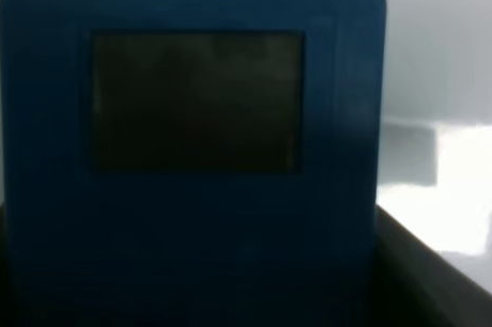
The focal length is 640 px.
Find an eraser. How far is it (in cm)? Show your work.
Pixel: (191, 161)
Endpoints: (4, 153), (377, 153)
Span in the image = 377 - 4 = 373 px
True span ≈ 5.7 cm
Depth = focal length · true span / span in the image = 640 · 5.7 / 373 = 9.8 cm
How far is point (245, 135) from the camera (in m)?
0.098
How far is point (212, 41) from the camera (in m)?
0.096
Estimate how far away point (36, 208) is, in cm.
9.9
